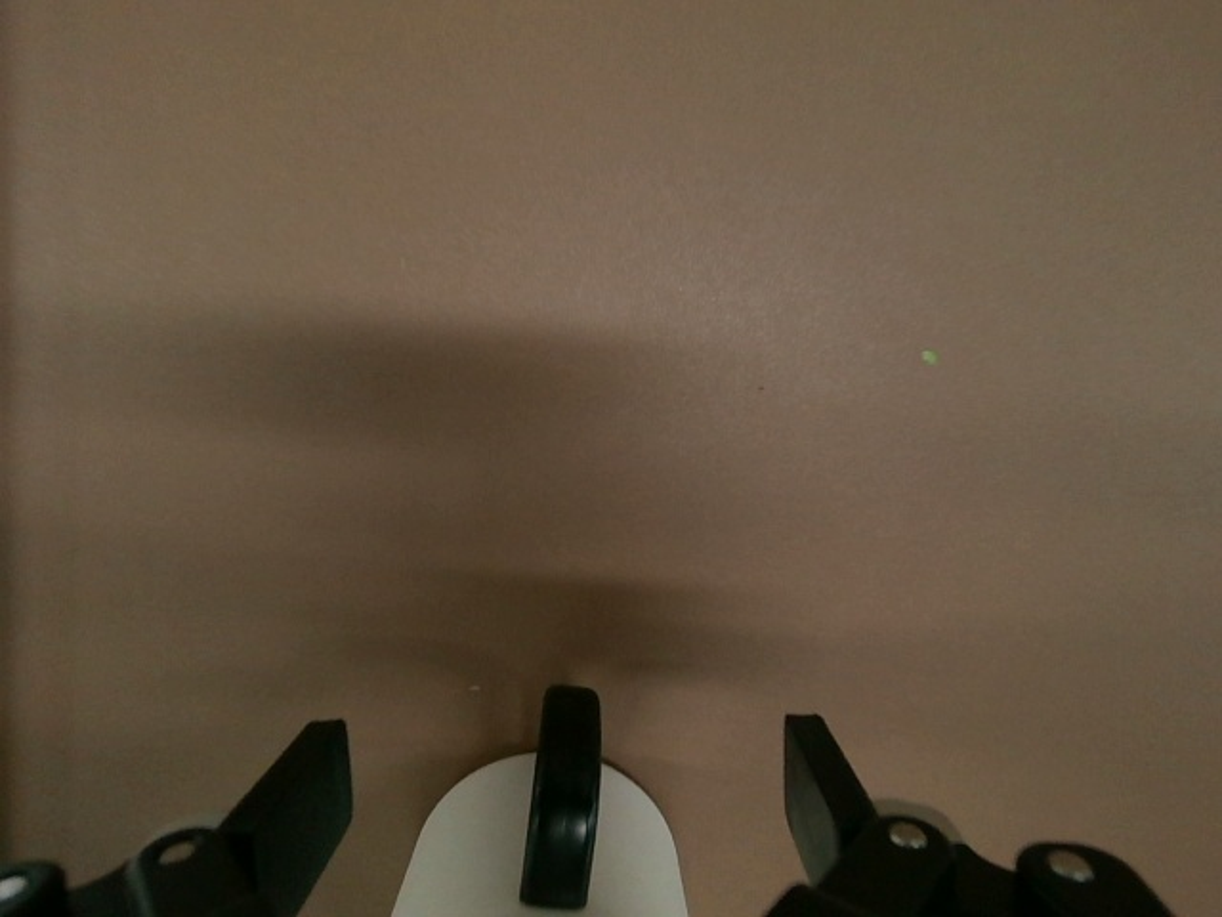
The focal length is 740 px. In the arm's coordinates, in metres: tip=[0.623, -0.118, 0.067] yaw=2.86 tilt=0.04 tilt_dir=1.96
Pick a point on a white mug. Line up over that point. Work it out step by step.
White mug: pixel (487, 849)
Where the gripper would land: (573, 620)
Error right in the image ≈ -0.024 m
Error up in the image ≈ -0.051 m
Image right, in the arm's axes = (cos(yaw), sin(yaw)) = (cos(2.86), sin(2.86)) = (-0.961, 0.278)
Image up, in the arm's axes = (-sin(yaw), cos(yaw)) = (-0.278, -0.961)
Move = error right × image right + error up × image up = -0.024 × (-0.961, 0.278) + (-0.051) × (-0.278, -0.961) = (0.037, 0.042) m
Goal = tip + move = (0.623, -0.118) + (0.037, 0.042) = (0.660, -0.076) m
Distance to move = √(0.037² + 0.042²) = 0.056 m
Already lined up (within 0.02 m)? 0.056 ≥ 0.02, so no
